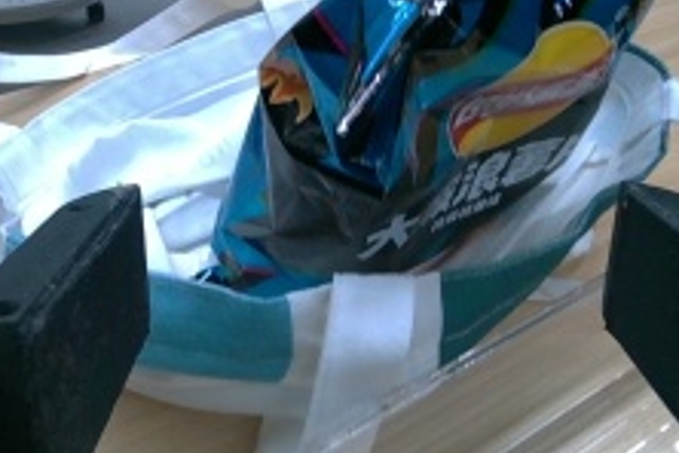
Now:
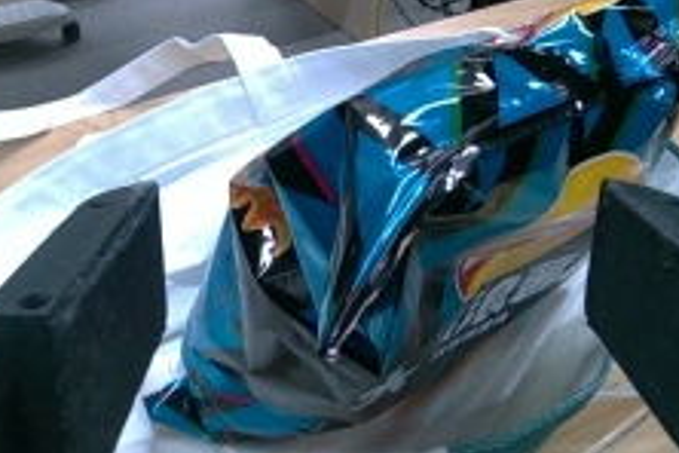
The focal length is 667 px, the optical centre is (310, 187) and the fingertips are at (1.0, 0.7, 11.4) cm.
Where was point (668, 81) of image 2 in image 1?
out of view
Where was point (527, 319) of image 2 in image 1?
[518, 208]
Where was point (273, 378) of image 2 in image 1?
[296, 236]
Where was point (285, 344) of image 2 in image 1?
[305, 198]
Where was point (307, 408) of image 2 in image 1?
[323, 263]
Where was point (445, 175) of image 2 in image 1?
[430, 3]
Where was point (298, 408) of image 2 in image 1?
[315, 266]
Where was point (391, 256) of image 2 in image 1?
[389, 65]
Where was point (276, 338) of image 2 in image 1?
[299, 191]
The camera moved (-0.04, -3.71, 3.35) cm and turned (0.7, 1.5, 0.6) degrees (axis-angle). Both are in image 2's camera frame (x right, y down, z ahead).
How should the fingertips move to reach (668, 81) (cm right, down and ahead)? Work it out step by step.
Match in image 1: out of view, so can't triangulate
Depth by eye ≈ 16.4 cm
Right of the camera = (x − centre x) × depth ÷ focal length = (668 − 310) × 16.4 ÷ 667 = 8.8 cm
Down from the camera = (y − centre y) × depth ÷ focal length = (81 − 187) × 16.4 ÷ 667 = -2.6 cm
Offset = (right, down, depth) − fingertips = (8.8, -2.6, 16.4) − (1.0, 0.7, 11.4) = (7.8, -3.3, 5.0) cm
Between the fingers? no
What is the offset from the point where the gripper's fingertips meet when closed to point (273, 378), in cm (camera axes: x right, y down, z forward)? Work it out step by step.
Match in image 1: (296, 236)
Lens distortion: small
With the camera's turn undone = (296, 236) rotated by (-0.7, -1.5, -0.6) degrees = (279, 244)
Parallax in y = 244 − 378 = -134 px
Pixels from centre = 244 − 187 = 57 px
Depth = (focal length × move down − pixels from centre × move ahead) ÷ parallax = (667 × (-3.71) − 57 × 3.35) ÷ (-134) = (-2474.57 − 190.95) ÷ (-134) = -2665.52 ÷ (-134) = 19.9 cm
Right of the camera = (x − centre x) × depth ÷ focal length = (273 − 310) × 19.9 ÷ 667 = -1.1 cm
Down from the camera = (y − centre y) × depth ÷ focal length = (378 − 187) × 19.9 ÷ 667 = 5.7 cm
Offset = (right, down, depth) − fingertips = (-1.1, 5.7, 19.9) − (1.0, 0.7, 11.4) = (-2.1, 5.0, 8.5) cm
Between the fingers? no
